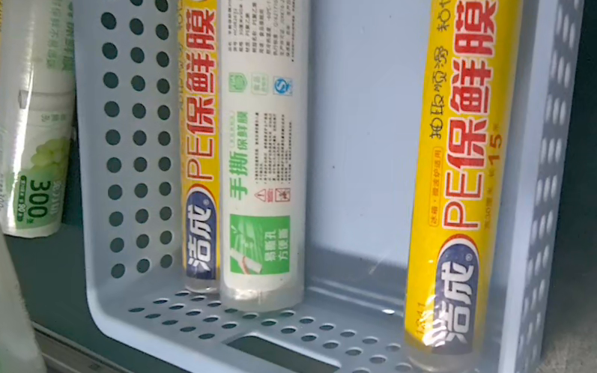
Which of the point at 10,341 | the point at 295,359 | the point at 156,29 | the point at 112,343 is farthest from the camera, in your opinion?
the point at 112,343

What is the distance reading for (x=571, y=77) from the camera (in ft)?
0.662

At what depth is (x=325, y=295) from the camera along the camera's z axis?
1.010 ft

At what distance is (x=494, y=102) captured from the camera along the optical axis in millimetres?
207

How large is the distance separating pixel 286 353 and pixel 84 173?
14.6 cm

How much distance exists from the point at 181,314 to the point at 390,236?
0.424 feet

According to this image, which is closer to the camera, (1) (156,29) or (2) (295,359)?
(2) (295,359)

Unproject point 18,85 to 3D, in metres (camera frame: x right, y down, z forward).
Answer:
(-0.203, -0.067, 0.441)

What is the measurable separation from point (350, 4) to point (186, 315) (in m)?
0.189

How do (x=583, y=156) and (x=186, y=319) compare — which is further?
(x=186, y=319)

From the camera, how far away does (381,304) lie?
11.19 inches

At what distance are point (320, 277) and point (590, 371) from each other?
16.1cm

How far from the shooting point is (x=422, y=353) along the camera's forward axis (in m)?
0.225

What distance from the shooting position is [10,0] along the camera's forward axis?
43.3 cm

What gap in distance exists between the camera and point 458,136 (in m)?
0.210

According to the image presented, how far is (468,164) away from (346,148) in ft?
0.316

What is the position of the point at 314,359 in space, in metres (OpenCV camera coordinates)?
(0.009, 0.083, 0.255)

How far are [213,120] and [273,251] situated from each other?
80 mm

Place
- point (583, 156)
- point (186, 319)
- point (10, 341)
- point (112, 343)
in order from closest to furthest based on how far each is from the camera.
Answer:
point (583, 156) < point (10, 341) < point (186, 319) < point (112, 343)

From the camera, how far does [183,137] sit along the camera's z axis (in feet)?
1.052

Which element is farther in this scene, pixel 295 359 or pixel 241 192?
pixel 241 192

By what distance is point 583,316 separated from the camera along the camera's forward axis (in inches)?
8.42

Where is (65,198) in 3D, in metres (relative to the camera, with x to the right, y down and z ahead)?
(-0.195, 0.014, 0.493)
